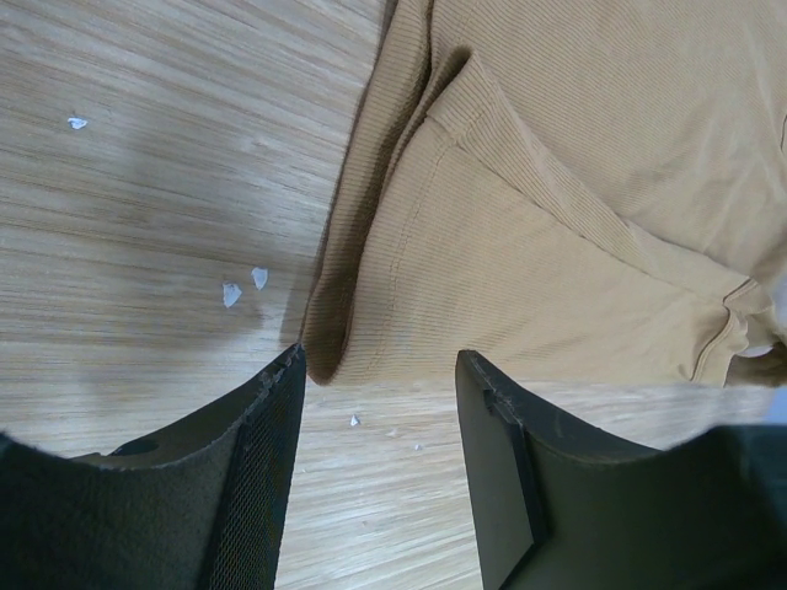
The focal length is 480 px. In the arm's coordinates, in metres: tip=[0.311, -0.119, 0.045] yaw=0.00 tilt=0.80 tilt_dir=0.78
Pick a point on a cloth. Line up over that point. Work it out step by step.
Cloth: pixel (561, 205)
Spot straight below the gripper: (330, 323)
Offset right in the picture ~ 0.116 m
Offset up in the picture ~ 0.033 m
Picture right, in the arm's axes = (cos(yaw), sin(yaw)) = (cos(0.00), sin(0.00)) = (1.000, 0.000)
Picture up, in the arm's axes = (-sin(yaw), cos(yaw)) = (0.000, 1.000)
Move = offset right * picture right + offset up * picture up = 0.116 * (1.000, 0.000) + 0.033 * (0.000, 1.000) = (0.116, 0.033) m
New position = tip + move = (0.311, -0.119) + (0.116, 0.033) = (0.427, -0.086) m
Distance to move = sqrt(0.116**2 + 0.033**2) = 0.121 m
Lined up to begin with (within 0.02 m)? 0.121 >= 0.02, so no
